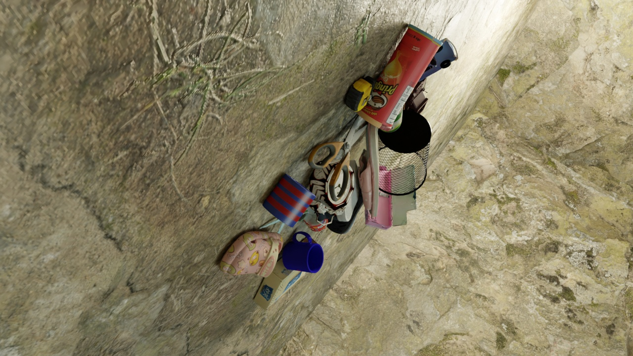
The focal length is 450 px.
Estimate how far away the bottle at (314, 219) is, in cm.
122.3
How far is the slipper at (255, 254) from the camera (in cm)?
94.0
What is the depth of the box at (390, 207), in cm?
141.0
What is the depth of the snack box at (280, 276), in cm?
135.8
